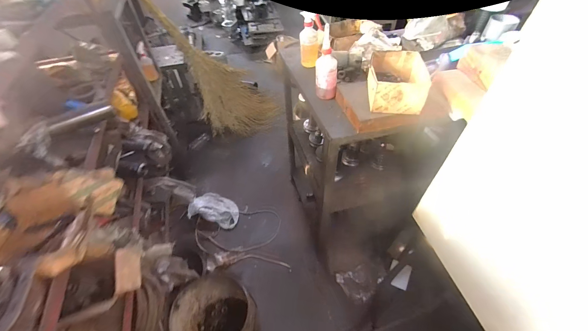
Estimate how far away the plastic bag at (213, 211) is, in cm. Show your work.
Endpoints: (189, 203), (238, 218)
Real size ≈ 32.9 cm
Apparent size = sqrt((238 - 189)^2 + (218 - 203)^2) = 51 px
Focal length ≈ 260 px
Distance from the camera = focal length * real size / apparent size = 260 * 32.9 / 51 = 167.7 cm
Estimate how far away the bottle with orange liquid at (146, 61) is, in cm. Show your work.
Endpoints: (137, 43), (154, 81)
Real size ≈ 25.0 cm
Apparent size = sqrt((154 - 137)^2 + (81 - 43)^2) = 42 px
Distance from the camera = focal length * real size / apparent size = 260 * 25.0 / 42 = 154.8 cm
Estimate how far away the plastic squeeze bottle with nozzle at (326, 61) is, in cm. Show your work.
Endpoints: (326, 23), (326, 99)
Real size ≈ 24.4 cm
Apparent size = 99 - 23 = 76 px
Distance from the camera = focal length * real size / apparent size = 260 * 24.4 / 76 = 83.5 cm
